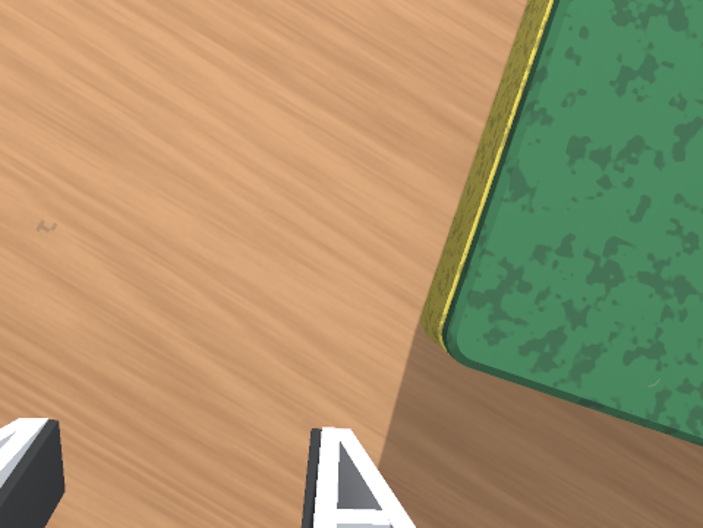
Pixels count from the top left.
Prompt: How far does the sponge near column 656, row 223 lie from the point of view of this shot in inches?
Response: Around 3.6 inches.

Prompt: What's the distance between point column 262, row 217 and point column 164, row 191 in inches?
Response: Around 0.6 inches.

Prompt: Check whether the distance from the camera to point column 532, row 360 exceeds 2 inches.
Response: Yep.

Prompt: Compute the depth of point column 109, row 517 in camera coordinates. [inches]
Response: Around 4.7 inches.

